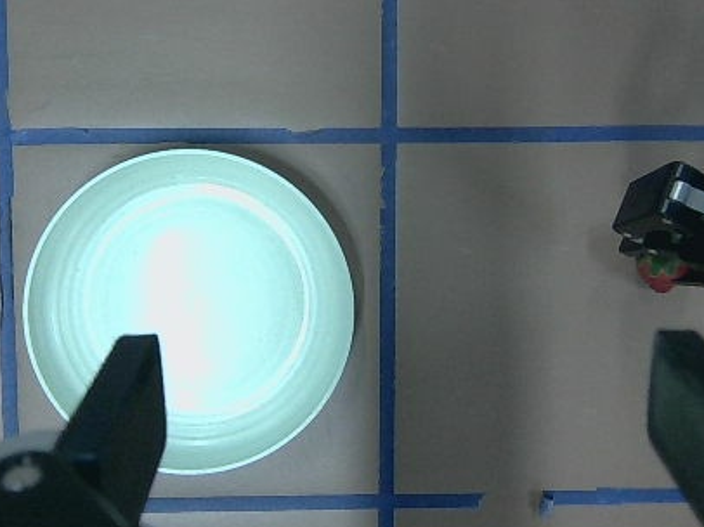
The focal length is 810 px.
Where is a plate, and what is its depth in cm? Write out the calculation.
Location: (191, 247)
Opposite edges: (47, 227), (334, 385)
Apparent span = sqrt((334 - 47)^2 + (385 - 227)^2) = 328 px
Actual span: about 19.9 cm
Distance from the camera = focal length * actual span / apparent span = 810 * 19.9 / 328 = 49.1 cm
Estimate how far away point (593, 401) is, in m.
0.524
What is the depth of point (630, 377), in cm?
52.4
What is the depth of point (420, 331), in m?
0.517
